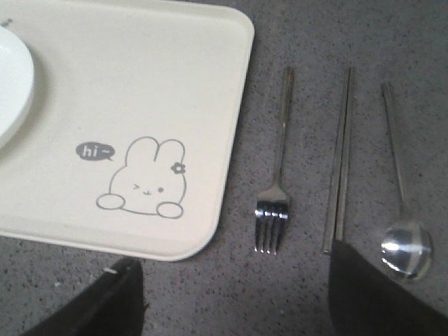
Imagine looking back at the camera from the far side of the scene. Would the silver fork at column 272, row 201 be on your left or right compared to the spoon at column 407, row 244?
Answer: right
If a text caption were centered exactly between the spoon at column 407, row 244 and the silver fork at column 272, row 201, on which side of the caption would the silver fork at column 272, row 201 be: right or left?
Answer: left
